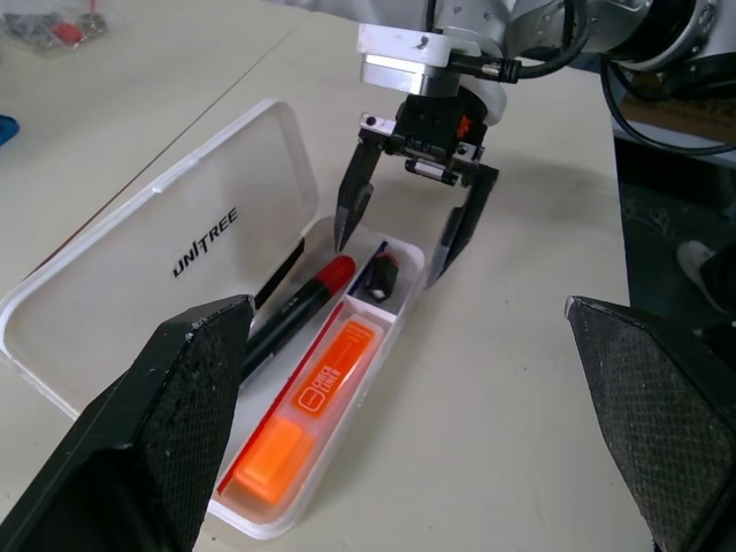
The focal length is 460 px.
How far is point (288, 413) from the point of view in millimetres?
235

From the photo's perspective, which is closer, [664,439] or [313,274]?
[664,439]

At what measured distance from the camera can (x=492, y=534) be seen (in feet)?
0.723

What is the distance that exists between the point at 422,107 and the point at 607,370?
0.696ft

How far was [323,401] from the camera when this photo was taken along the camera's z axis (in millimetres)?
242

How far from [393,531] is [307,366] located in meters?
0.095

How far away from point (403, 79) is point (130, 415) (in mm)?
200

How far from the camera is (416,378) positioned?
0.891 ft

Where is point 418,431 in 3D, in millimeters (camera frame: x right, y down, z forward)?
(28, 85, 250)

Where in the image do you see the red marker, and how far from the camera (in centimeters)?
(301, 301), 27.9 centimeters

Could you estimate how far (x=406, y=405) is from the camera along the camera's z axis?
260mm

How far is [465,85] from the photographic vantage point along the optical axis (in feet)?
0.856

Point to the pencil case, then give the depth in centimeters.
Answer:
(174, 299), 22.8 centimeters

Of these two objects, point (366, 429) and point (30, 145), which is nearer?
point (366, 429)

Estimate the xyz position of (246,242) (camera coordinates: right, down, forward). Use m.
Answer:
(-0.072, -0.022, 0.272)

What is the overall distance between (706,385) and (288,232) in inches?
10.54

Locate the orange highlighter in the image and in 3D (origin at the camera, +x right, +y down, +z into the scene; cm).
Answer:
(305,420), at (-3.2, 7.3, 23.4)

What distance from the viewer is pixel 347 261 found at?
1.011ft

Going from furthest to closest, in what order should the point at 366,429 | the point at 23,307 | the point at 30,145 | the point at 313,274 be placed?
the point at 30,145 > the point at 313,274 > the point at 366,429 > the point at 23,307

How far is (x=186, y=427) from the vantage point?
0.068 metres
